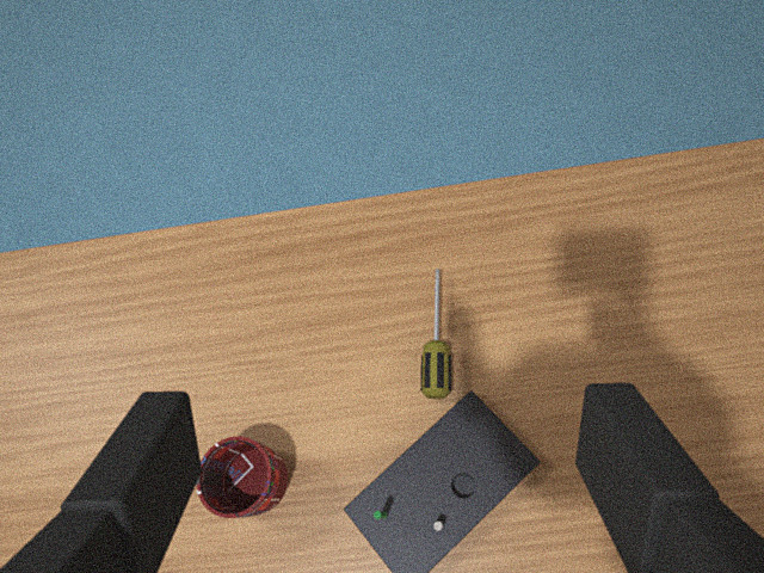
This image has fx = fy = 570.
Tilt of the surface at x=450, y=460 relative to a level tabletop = 0°
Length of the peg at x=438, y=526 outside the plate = 16 millimeters
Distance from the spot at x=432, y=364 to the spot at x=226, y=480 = 172 millimeters
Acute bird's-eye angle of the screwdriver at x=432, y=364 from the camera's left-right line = 87°
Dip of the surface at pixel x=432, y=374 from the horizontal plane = 9°
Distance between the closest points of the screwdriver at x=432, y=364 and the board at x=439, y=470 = 9 millimeters
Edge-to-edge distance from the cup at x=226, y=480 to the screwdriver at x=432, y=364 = 111 millimeters
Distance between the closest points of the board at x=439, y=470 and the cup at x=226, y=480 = 45 millimeters
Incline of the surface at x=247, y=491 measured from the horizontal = 0°
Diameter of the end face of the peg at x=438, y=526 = 5 millimeters
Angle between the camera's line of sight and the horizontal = 67°
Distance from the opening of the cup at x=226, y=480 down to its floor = 42 millimeters
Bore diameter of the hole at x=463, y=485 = 16 millimeters
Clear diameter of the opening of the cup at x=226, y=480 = 46 millimeters
